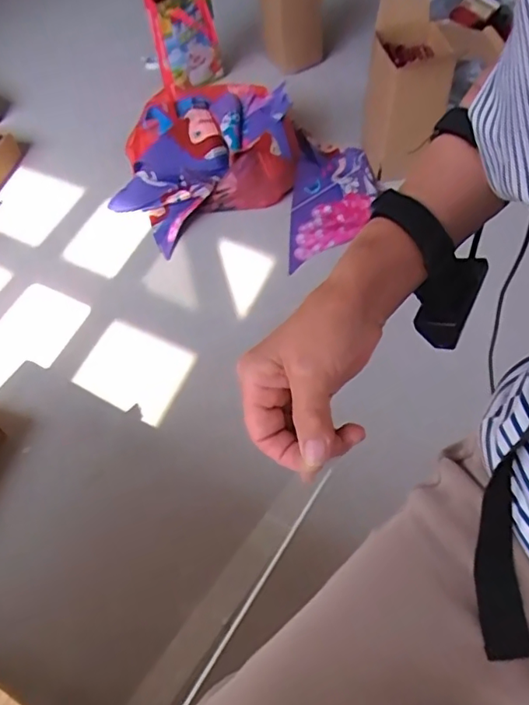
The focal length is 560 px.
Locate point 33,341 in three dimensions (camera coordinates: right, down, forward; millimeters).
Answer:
(-538, -26, 1296)

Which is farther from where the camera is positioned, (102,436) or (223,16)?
(223,16)

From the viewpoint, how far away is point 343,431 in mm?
357

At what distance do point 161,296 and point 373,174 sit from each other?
1.967 ft

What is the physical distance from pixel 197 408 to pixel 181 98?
791mm

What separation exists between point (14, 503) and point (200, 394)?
398 mm

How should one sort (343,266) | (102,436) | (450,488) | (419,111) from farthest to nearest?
(419,111) → (102,436) → (450,488) → (343,266)

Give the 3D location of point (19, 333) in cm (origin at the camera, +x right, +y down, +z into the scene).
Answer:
(-56.8, -4.4, 129.0)

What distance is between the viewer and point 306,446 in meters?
0.344

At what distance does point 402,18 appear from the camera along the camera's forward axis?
1229 millimetres

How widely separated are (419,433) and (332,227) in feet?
2.600

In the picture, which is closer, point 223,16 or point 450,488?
point 450,488

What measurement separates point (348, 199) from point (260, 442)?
1.086 meters

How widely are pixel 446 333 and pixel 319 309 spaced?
0.364 feet

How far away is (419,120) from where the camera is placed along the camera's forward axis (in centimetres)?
123.5

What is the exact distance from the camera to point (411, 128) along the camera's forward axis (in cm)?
124.0

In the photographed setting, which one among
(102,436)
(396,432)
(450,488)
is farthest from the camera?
(102,436)

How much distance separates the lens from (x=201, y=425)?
3.721 feet

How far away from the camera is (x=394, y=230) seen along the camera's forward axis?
36.0 cm

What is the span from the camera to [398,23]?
1.226m

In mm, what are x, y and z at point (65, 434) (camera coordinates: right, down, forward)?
(-381, 157, 1066)

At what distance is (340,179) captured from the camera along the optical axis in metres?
1.370

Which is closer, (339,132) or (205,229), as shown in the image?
(205,229)
